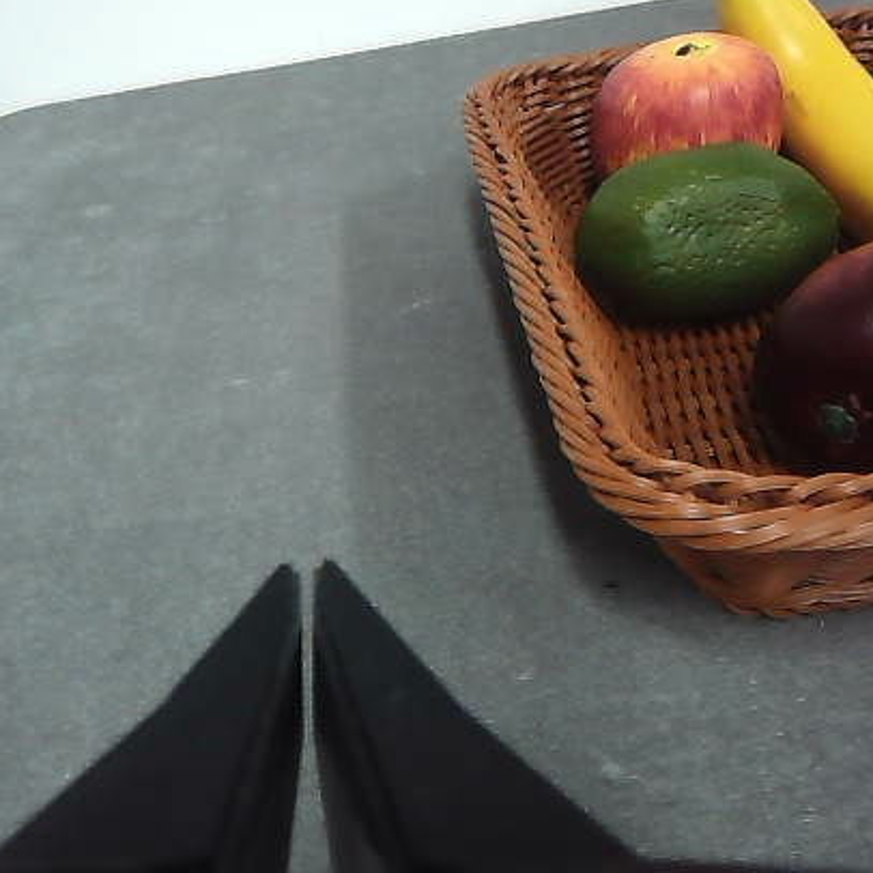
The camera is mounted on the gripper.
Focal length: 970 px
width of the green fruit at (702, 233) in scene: 0.056 metres.
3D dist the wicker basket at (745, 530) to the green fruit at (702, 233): 0.138 metres.
